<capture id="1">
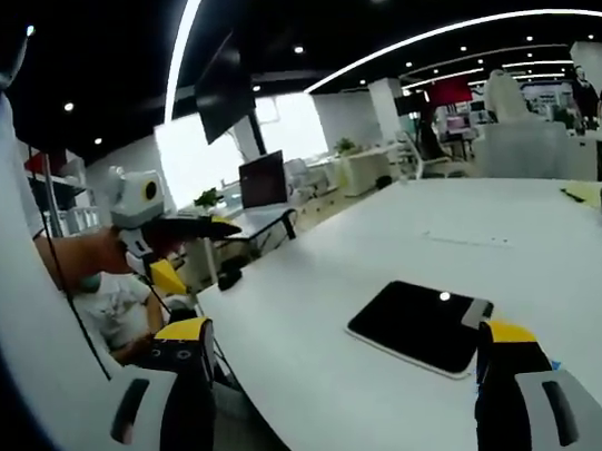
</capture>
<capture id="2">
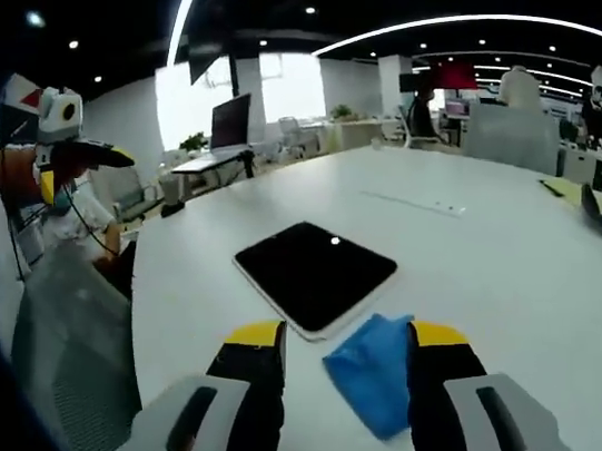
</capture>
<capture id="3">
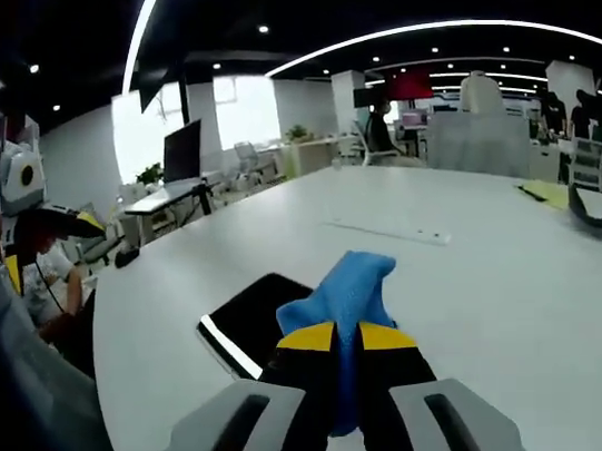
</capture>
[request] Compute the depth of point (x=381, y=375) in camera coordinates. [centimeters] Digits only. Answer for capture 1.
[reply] 27.6
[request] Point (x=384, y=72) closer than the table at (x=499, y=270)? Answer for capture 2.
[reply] no
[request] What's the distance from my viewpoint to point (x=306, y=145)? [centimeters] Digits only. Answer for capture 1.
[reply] 542.2
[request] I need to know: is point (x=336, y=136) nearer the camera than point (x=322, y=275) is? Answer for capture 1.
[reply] no
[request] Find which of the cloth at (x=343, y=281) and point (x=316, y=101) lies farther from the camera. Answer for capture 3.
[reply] point (x=316, y=101)
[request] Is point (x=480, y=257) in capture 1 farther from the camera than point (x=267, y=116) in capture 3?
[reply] no
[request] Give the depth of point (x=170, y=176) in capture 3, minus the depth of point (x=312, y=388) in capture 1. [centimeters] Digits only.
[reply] 63.3
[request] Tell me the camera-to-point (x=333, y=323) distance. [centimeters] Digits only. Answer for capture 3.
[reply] 10.4
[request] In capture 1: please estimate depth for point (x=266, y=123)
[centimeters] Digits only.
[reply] 494.1
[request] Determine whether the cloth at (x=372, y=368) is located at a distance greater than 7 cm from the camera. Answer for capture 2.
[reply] yes
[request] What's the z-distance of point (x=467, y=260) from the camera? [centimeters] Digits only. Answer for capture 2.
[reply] 27.4
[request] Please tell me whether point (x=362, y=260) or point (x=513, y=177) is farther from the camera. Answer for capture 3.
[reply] point (x=513, y=177)
